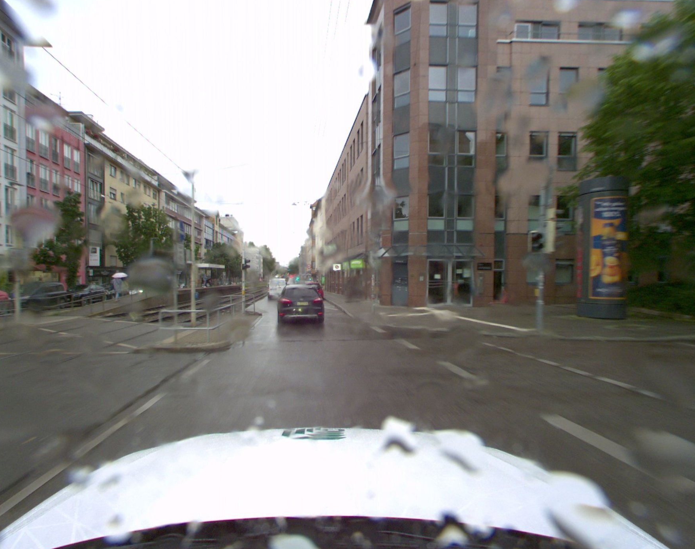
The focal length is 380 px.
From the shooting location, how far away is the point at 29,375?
609 cm

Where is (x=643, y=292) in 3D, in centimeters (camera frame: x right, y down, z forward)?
(1117, 69, 1589)

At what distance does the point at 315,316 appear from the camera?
13.8 metres

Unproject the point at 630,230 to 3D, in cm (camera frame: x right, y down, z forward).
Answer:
(1047, -159, 1558)

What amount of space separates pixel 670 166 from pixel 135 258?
45.0m

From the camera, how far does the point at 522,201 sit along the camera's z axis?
833 inches

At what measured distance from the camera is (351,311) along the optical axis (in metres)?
18.8

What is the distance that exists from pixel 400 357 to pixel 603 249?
32.9 feet

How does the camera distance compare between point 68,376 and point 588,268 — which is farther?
point 588,268

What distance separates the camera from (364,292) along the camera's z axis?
26535 millimetres

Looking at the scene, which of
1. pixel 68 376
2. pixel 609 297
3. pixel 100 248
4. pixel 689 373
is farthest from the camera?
pixel 100 248

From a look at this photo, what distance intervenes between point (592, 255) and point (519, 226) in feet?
23.7

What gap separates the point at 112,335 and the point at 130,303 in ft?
42.3

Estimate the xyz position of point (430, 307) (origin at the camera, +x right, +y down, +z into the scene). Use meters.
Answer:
(4.02, 1.64, 19.61)

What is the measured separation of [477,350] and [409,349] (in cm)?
142

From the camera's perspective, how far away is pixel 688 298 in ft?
45.5

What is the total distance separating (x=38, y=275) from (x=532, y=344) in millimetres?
16451

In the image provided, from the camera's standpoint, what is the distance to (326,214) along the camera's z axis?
189 feet

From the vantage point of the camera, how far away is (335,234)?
44496mm

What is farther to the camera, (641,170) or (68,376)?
(641,170)

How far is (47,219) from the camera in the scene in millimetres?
31623

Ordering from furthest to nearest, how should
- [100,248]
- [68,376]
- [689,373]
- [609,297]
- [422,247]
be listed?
[100,248] → [422,247] → [609,297] → [689,373] → [68,376]

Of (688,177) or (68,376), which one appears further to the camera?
(688,177)
